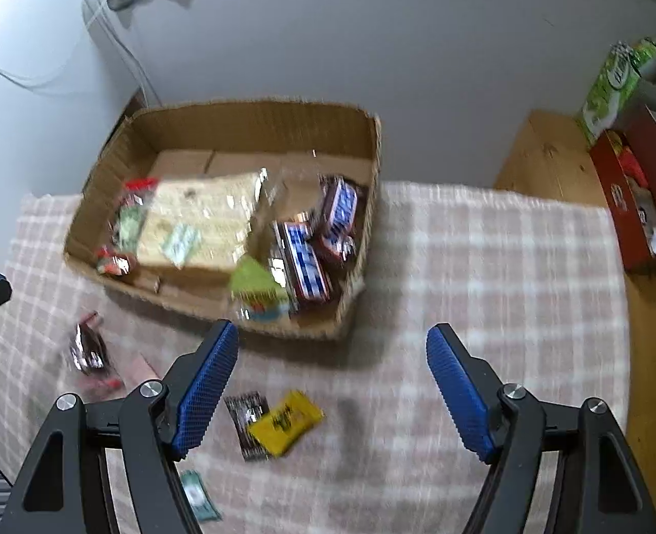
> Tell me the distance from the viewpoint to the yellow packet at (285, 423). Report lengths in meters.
Roughly 0.198 m
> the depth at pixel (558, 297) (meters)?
Roughly 0.206 m
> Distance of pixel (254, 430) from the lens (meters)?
Roughly 0.198 m
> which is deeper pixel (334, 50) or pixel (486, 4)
Pixel (334, 50)
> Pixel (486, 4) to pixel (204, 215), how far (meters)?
Roughly 0.581 m
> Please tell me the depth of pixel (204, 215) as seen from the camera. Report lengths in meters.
Roughly 0.227 m
